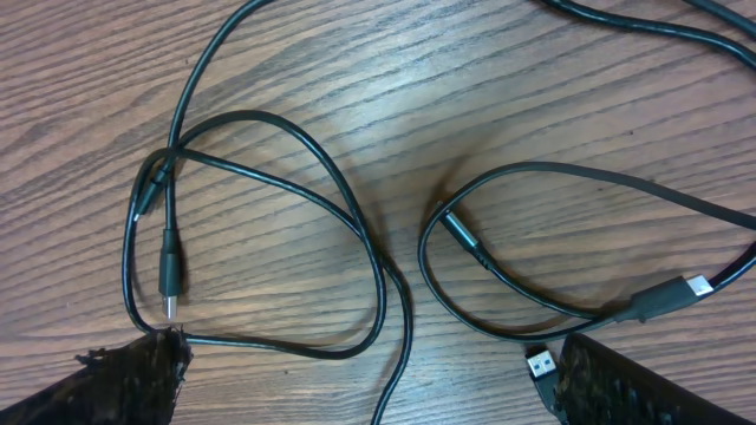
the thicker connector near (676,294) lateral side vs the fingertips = right
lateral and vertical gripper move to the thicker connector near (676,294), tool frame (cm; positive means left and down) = (-13.5, 3.4)
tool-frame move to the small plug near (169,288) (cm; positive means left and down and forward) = (11.5, 5.7, 10.2)
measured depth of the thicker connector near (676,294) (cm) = 17.0
